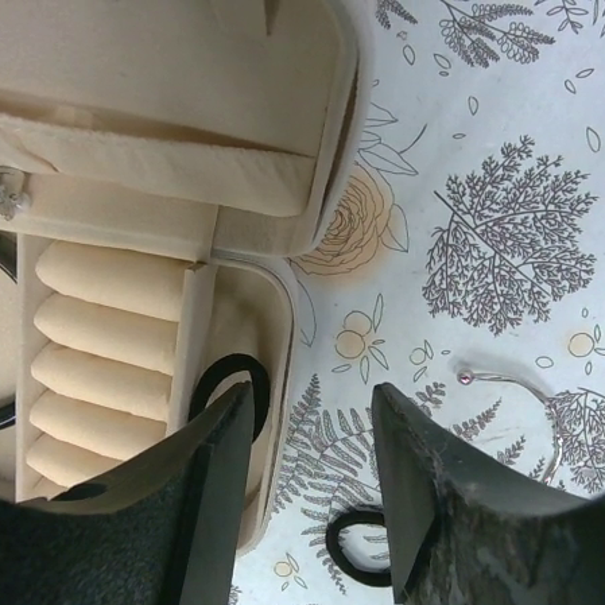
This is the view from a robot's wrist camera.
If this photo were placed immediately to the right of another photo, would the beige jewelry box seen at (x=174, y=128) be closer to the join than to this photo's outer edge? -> yes
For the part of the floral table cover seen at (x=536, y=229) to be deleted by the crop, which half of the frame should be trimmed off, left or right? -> right
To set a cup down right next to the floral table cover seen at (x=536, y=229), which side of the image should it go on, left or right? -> right
